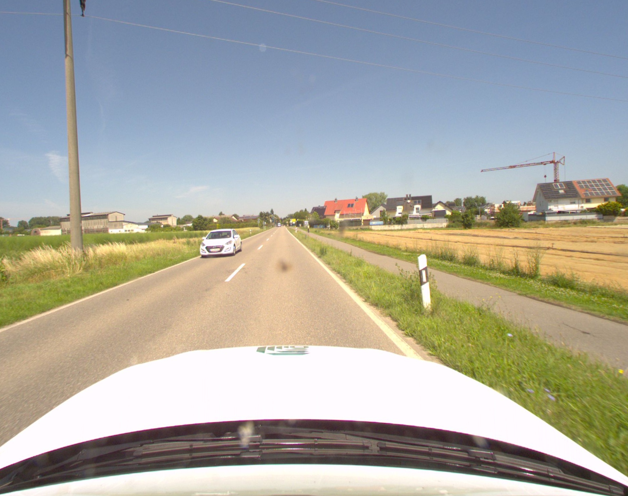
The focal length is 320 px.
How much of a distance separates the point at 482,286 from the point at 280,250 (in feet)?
36.8

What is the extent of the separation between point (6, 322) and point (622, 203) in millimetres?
110312

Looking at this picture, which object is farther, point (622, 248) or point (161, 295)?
point (622, 248)

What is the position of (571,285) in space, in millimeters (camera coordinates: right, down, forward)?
(6868, 944, 9630)

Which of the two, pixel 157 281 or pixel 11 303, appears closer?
pixel 11 303

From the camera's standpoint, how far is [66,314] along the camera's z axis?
5.73 metres

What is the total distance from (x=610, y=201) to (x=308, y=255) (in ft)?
322

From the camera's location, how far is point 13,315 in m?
5.36

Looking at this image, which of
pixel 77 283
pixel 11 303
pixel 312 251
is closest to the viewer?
pixel 11 303

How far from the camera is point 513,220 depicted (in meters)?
85.5

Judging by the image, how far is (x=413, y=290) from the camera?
605cm

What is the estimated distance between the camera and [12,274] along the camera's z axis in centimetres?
934

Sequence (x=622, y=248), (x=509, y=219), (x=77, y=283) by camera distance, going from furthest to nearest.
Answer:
(x=509, y=219), (x=622, y=248), (x=77, y=283)

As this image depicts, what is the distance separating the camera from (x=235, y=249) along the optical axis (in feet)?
56.4

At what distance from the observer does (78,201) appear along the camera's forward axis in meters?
11.0

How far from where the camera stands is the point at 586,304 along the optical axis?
7757 millimetres

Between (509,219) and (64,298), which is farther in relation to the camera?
(509,219)

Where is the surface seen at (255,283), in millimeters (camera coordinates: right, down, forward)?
(-1560, 913, 8324)

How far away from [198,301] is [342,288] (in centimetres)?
326

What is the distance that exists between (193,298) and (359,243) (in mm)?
23451

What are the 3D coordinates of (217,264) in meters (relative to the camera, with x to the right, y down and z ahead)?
(-3.95, 0.66, 12.73)

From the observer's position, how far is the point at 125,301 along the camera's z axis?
6.55 m

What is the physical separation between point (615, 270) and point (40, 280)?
64.6 feet
